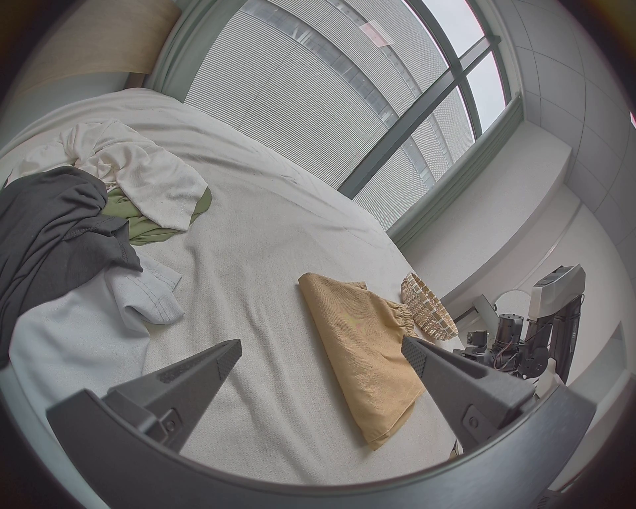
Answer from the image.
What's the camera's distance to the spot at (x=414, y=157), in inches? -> Approximately 49.7 in.
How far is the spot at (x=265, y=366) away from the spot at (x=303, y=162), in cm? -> Approximately 127.0 cm.
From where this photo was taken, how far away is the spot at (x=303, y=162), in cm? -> Approximately 115.6 cm.
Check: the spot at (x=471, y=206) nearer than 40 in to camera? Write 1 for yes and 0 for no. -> 0
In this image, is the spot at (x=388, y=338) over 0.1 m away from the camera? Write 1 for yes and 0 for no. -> 1
